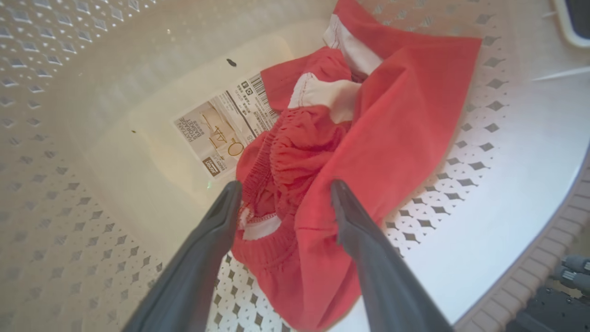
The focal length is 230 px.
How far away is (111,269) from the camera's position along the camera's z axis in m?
0.152

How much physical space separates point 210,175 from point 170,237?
0.062m

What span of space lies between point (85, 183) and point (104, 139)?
34mm

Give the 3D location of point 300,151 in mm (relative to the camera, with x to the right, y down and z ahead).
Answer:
(5, -5, 128)

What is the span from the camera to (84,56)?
0.134 metres

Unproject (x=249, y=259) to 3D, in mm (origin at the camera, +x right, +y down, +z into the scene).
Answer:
(-25, 59, 131)

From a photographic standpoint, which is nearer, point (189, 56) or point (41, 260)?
point (41, 260)

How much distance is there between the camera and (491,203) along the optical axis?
12.3 cm

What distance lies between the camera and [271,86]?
0.621ft

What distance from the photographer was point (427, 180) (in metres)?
0.154

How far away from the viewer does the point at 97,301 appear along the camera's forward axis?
5.17 inches

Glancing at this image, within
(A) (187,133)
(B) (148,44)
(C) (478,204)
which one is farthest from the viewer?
(A) (187,133)

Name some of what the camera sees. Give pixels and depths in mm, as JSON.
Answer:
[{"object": "clothing", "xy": [397, 129], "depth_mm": 130}]

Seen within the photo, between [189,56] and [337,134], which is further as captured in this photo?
[189,56]

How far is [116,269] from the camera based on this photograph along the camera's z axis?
0.508 ft

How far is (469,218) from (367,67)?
11.7 centimetres

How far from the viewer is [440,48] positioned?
0.429ft

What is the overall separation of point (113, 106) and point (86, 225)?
0.086 m
